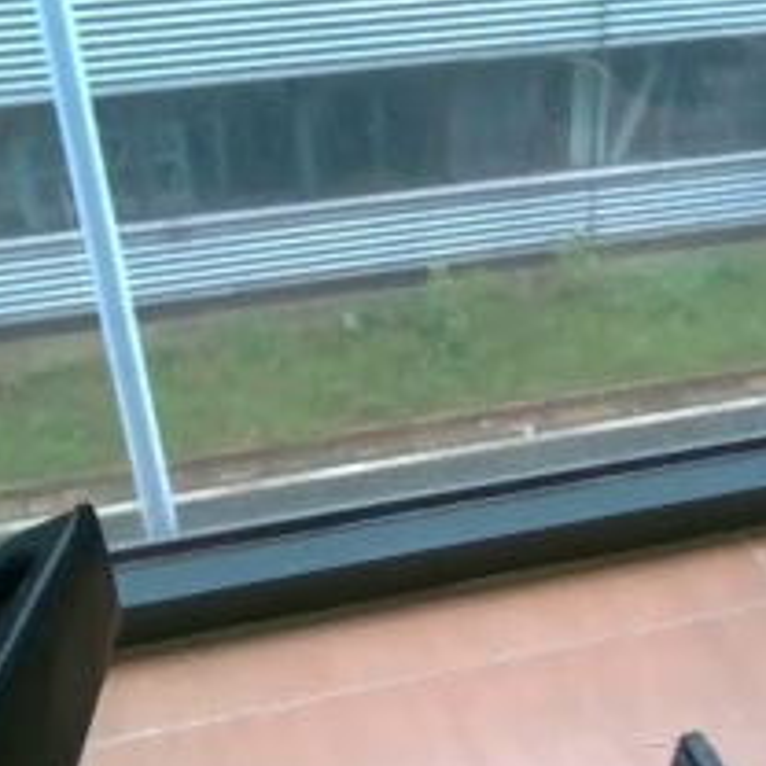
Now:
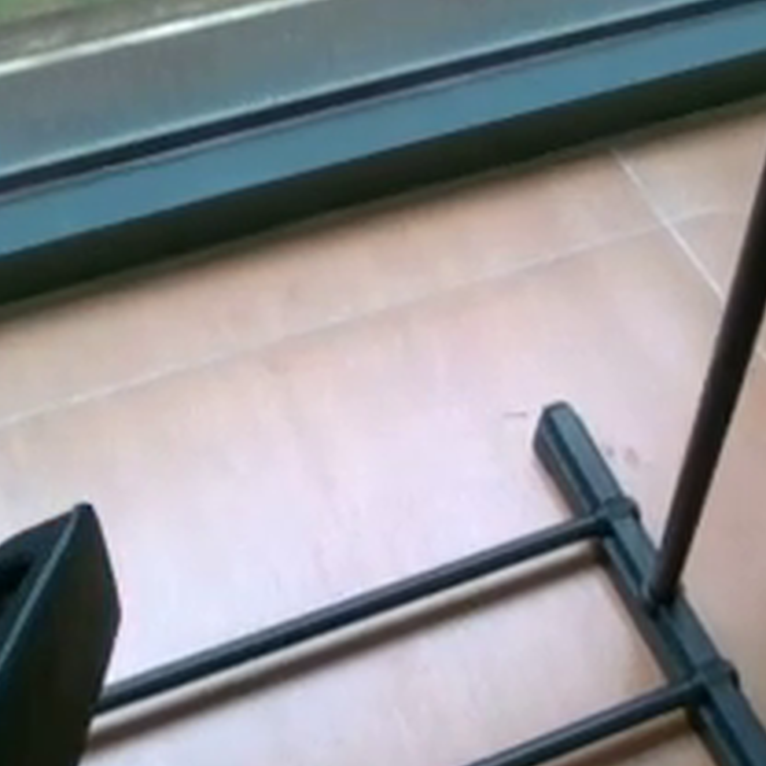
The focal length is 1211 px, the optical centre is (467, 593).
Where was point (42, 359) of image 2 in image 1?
[251, 674]
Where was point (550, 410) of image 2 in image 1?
[686, 739]
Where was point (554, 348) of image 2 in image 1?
[691, 691]
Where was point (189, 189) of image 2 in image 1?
[388, 548]
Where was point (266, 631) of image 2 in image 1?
out of view
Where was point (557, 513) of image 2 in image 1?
out of view
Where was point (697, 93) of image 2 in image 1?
out of view
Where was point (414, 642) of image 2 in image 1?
out of view
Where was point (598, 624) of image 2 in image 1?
out of view
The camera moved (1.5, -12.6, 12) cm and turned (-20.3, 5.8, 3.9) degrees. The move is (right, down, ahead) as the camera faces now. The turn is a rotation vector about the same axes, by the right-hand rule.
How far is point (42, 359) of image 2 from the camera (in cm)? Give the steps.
Same point in image 1: (251, 674)
Lens distortion: small
Corrected for the turn = (251, 674) rotated by (20.3, -5.8, -3.9) degrees = (101, 252)
Parallax in y = 252 − 359 = -107 px
Pixels from centre = 252 − 593 = -341 px
Depth = (focal length × move down − pixels from centre × move ahead) / parallax = (1211 × (-12.6) − (-341) × 12) / (-107) = (-15258.6 − (-4092)) / (-107) = -11166.6 / (-107) = 104.4 cm
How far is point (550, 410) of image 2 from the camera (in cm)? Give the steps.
Same point in image 1: (686, 739)
Lens distortion: small
Corrected for the turn = (686, 739) rotated by (20.3, -5.8, -3.9) degrees = (558, 293)
Parallax in y = 293 − 410 = -117 px
Pixels from centre = 293 − 593 = -300 px
Depth = (focal length × move down − pixels from centre × move ahead) / parallax = (1211 × (-12.6) − (-300) × 12) / (-117) = (-15258.6 − (-3600)) / (-117) = -11658.6 / (-117) = 99.6 cm
